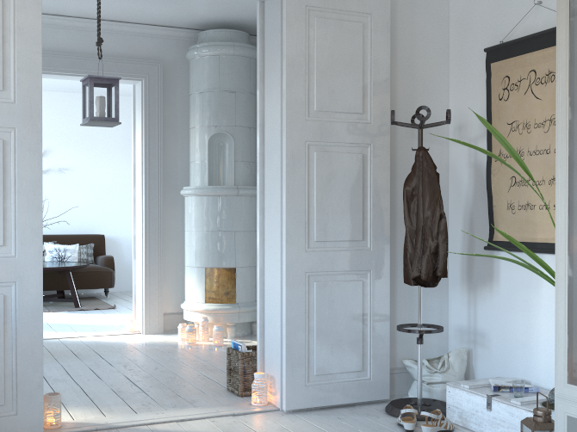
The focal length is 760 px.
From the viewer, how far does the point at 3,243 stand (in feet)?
11.4

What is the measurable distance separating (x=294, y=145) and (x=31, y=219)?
1.44 meters

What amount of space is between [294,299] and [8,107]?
5.80ft

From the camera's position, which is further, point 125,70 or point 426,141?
point 125,70

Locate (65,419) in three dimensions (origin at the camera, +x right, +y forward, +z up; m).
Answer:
(-1.18, 3.99, -1.08)

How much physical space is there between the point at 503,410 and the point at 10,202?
8.25ft

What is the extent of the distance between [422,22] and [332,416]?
2.36m

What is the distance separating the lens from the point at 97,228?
10.7 meters

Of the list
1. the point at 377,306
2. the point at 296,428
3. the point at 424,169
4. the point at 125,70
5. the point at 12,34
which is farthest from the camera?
the point at 125,70

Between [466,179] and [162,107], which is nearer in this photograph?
[466,179]

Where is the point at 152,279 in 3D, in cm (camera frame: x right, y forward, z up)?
(-124, 694, -58)

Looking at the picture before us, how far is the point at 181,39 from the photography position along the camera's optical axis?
23.3 feet

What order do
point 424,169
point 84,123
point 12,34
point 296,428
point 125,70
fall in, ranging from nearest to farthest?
point 12,34 < point 296,428 < point 424,169 < point 84,123 < point 125,70

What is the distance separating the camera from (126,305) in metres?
9.14

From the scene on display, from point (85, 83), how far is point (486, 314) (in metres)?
3.01

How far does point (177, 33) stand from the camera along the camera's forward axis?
7015 mm

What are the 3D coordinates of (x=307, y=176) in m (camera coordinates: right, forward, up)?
(0.10, 4.18, 0.21)

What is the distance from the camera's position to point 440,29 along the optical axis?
15.3ft

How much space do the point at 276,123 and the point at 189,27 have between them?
123 inches

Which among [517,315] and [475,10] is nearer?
[517,315]

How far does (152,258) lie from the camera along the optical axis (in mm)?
6937

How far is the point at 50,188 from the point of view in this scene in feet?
34.2

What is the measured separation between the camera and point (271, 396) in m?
4.32
